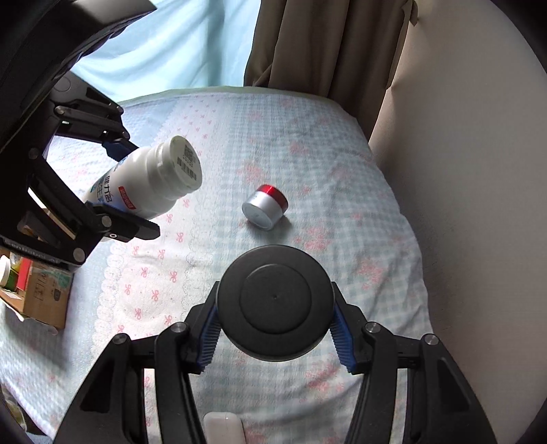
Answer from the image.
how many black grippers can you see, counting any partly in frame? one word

Two

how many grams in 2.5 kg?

2500 grams

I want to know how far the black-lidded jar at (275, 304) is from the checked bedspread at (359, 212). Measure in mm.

~298 mm

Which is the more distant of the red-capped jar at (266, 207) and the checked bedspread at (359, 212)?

The checked bedspread

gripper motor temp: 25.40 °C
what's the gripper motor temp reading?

The gripper motor temperature reads 25.40 °C.

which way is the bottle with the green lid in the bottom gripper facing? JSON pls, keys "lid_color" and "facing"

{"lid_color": "black, not green", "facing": "lid toward the camera"}

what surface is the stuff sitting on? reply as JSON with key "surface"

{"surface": "pale patterned cloth"}

